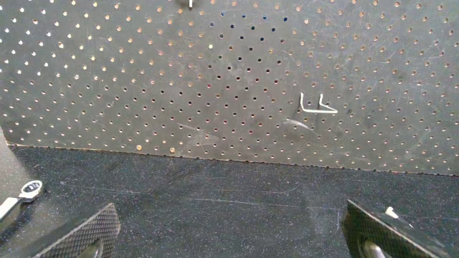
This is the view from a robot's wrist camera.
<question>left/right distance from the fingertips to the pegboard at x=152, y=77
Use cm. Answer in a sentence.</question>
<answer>Compared with the fingertips, the pegboard at x=152, y=77 sits off to the side by 11.3 centimetres left.</answer>
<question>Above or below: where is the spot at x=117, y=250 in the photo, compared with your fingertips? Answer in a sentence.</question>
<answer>The spot at x=117, y=250 appears below the fingertips in the photo.</answer>
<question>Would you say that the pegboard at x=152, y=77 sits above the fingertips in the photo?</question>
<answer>Yes.</answer>
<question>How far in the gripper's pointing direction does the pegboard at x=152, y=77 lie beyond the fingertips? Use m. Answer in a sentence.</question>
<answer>Counting only the direction the gripper points, the pegboard at x=152, y=77 is ahead of the jaw tips by 0.235 metres.</answer>
